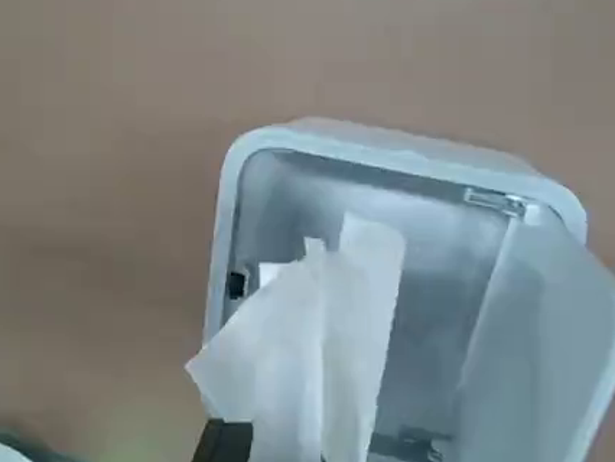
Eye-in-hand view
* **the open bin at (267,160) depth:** 25 centimetres.
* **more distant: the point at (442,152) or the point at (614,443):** The point at (614,443).
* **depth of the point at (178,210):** 38 centimetres.
